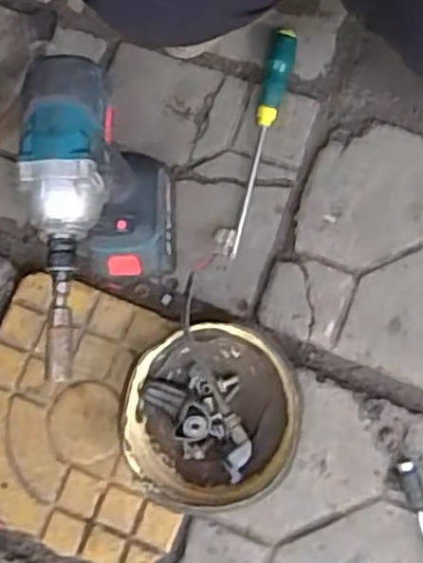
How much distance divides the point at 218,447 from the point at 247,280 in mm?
163

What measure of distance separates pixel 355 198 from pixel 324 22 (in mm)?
196

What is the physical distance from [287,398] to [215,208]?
204 millimetres

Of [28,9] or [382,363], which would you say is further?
[28,9]

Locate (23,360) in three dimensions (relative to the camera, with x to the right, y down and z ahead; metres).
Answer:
(-0.185, 0.075, 0.717)

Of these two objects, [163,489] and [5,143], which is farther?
[5,143]

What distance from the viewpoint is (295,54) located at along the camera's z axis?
703 mm

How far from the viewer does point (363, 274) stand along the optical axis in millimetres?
683

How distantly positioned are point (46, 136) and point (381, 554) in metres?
0.487

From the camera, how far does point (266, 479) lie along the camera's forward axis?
648 mm

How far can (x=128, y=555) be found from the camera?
0.694m

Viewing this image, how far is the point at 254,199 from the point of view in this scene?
2.315 ft

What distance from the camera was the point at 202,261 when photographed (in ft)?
2.270

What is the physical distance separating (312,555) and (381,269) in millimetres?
276

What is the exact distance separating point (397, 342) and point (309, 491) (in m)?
0.163

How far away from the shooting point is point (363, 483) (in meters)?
0.668

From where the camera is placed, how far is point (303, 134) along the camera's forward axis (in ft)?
2.307

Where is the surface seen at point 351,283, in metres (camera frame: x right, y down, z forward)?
(0.141, 0.001, 0.685)

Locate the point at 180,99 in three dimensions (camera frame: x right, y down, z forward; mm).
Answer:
(-33, -198, 725)

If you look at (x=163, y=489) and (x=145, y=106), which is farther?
(x=145, y=106)

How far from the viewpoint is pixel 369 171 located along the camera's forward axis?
2.252 feet
